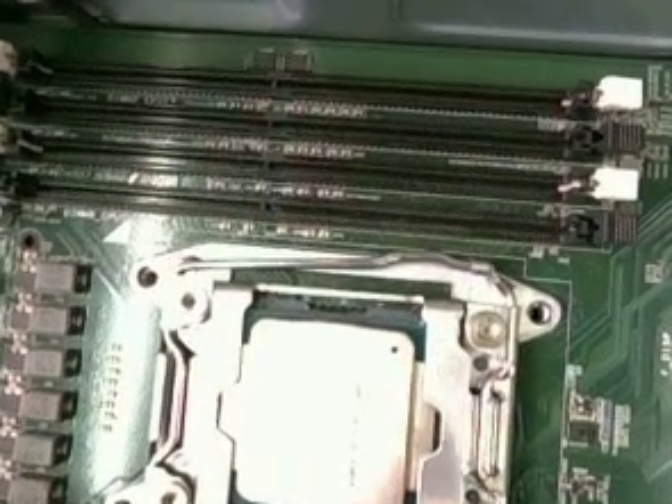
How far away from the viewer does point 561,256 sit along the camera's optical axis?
0.218 m

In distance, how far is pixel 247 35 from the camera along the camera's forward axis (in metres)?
0.226

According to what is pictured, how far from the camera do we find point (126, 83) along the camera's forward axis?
0.224 meters

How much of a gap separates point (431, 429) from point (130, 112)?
0.346 ft

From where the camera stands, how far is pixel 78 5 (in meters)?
0.222

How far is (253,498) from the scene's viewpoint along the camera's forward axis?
0.210m

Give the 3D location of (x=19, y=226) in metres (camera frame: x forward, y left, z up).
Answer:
(0.226, 0.081, 0.006)

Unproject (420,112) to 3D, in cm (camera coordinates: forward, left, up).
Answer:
(22.0, -2.0, 3.4)

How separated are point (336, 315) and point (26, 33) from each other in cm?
10.9

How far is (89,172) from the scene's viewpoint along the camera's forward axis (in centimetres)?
22.4

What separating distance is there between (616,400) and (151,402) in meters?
0.109

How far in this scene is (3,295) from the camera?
224 mm

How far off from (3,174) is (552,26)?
0.444 feet

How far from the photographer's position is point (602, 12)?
0.197 meters

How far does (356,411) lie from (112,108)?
95 millimetres

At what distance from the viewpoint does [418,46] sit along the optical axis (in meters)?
0.221

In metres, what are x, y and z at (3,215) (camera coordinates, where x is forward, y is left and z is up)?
(0.220, 0.083, 0.009)

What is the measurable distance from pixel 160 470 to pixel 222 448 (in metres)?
0.016
